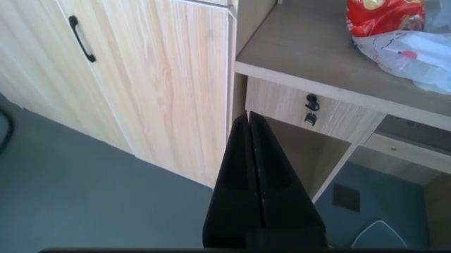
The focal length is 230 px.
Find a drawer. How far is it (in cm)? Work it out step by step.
Position in the image: (348, 122)
Edges: (246, 92), (374, 130)
Size in the image = √((374 - 246)² + (130 - 92)²) = 134 px
Physical size ≈ 29.1 cm
Depth = focal length × physical size / size in the image = 230 × 29.1 / 134 = 49.9 cm
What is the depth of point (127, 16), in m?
0.51
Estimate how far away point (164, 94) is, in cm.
66.0
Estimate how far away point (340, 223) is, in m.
1.03
